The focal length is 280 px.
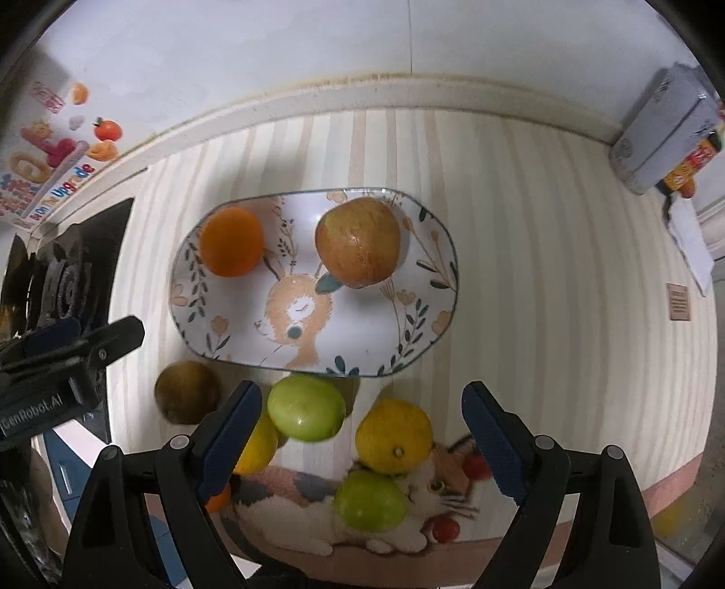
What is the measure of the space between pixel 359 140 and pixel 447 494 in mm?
372

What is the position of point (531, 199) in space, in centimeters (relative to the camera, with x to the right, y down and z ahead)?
(17.7, -11.3, 23.6)

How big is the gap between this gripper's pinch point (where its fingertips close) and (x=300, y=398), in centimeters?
8.0

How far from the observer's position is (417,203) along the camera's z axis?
22.0cm

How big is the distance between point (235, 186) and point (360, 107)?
0.178m

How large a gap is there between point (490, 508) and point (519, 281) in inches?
8.64

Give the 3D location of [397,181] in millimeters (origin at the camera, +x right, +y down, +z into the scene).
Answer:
(37, -127, 258)

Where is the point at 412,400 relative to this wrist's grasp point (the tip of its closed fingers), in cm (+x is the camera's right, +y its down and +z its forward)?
(4.3, 4.2, 9.7)

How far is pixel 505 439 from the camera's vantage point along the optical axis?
72 mm

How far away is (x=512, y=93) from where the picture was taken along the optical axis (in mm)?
217

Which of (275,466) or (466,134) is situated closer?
(275,466)

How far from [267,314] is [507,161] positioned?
0.974 feet

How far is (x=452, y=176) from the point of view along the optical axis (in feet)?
0.824

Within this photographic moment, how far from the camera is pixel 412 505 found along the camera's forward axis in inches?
8.23

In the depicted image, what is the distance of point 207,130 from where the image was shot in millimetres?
290

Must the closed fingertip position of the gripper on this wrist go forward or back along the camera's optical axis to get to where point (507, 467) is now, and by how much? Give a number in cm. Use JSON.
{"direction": "back", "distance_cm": 6.2}

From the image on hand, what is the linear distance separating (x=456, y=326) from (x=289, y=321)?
146mm

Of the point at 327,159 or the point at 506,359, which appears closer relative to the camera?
the point at 506,359

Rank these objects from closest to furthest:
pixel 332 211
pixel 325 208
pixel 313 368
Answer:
1. pixel 332 211
2. pixel 313 368
3. pixel 325 208

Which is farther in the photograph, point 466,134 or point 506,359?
point 466,134

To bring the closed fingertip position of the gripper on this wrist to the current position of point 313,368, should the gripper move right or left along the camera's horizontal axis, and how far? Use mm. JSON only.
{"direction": "left", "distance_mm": 38}

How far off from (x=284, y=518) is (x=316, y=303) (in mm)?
227

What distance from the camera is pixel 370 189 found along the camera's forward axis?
231mm

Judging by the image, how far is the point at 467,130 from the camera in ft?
0.844

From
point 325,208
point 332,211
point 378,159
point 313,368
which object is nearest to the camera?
point 332,211

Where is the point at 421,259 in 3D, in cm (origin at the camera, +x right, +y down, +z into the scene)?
(5.1, -4.1, 23.0)

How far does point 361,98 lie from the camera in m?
0.263
